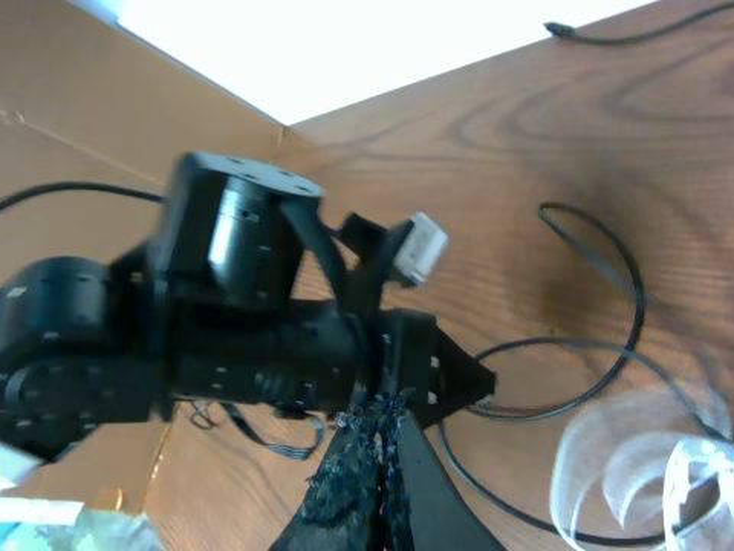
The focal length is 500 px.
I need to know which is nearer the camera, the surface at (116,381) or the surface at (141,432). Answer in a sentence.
The surface at (116,381) is nearer.
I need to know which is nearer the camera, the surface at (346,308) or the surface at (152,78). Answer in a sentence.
The surface at (346,308) is nearer.
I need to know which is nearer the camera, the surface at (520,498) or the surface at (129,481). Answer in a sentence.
The surface at (520,498) is nearer.
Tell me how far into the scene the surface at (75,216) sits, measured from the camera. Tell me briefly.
Around 0.830 m.
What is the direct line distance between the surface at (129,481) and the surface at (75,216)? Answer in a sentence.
The distance is about 0.493 m.
